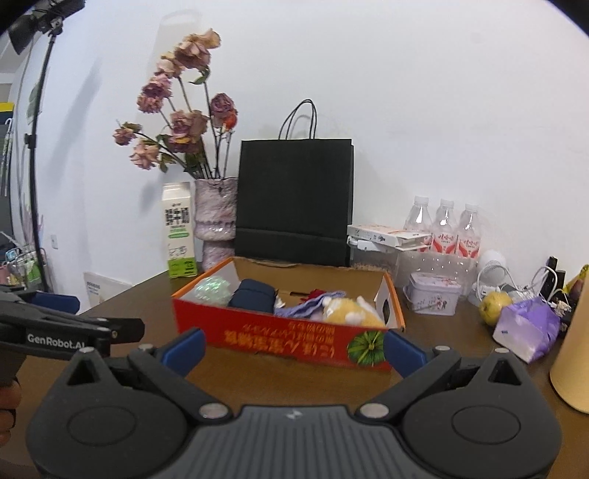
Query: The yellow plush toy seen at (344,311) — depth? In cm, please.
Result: approx. 34.3 cm
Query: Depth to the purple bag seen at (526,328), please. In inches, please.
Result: approx. 12.8 in
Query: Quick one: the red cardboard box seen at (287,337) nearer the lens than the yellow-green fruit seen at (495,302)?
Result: yes
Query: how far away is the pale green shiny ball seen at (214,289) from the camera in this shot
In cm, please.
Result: approx. 40.9 cm
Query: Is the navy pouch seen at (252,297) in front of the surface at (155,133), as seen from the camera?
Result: yes
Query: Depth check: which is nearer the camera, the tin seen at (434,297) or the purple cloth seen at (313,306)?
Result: the purple cloth
